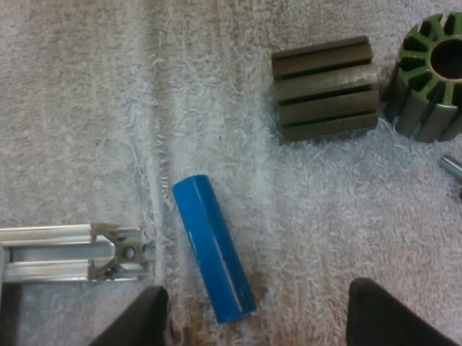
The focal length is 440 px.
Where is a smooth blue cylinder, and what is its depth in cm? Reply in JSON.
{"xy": [212, 249], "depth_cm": 18.9}
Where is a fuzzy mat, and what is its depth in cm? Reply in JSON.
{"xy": [86, 108], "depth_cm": 23.3}
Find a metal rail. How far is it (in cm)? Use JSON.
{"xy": [72, 253], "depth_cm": 19.2}
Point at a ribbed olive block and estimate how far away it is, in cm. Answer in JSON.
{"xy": [325, 88], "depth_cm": 17.6}
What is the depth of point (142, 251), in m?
0.204
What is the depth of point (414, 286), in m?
0.185
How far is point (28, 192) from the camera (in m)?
0.227
